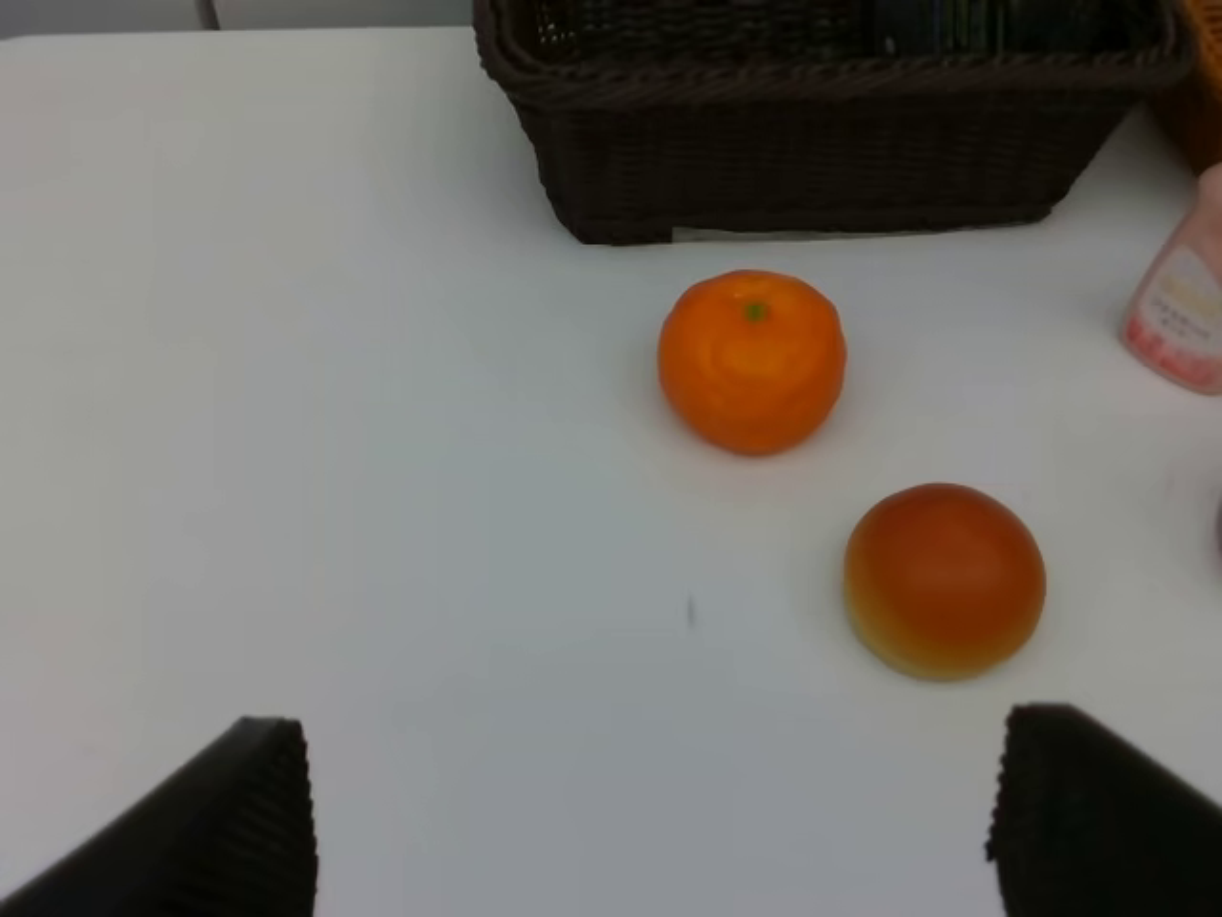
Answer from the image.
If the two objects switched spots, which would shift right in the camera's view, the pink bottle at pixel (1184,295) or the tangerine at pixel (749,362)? the tangerine
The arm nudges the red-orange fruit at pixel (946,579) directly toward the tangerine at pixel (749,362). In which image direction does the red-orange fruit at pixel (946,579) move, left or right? left
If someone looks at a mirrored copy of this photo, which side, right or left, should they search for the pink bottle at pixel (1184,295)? left
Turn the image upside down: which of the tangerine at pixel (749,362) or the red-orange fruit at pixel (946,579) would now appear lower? the tangerine
